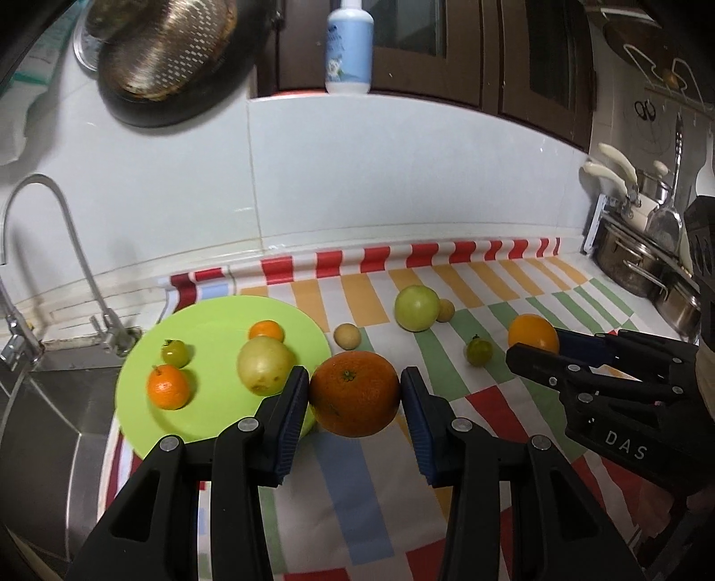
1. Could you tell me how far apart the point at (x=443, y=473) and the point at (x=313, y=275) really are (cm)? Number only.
33.2
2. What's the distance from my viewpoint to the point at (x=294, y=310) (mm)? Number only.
289
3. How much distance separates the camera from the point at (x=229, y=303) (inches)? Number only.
11.8
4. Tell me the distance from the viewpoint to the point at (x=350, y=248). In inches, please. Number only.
14.2
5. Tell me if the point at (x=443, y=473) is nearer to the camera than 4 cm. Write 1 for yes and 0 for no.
0
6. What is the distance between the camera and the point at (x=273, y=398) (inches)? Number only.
3.7
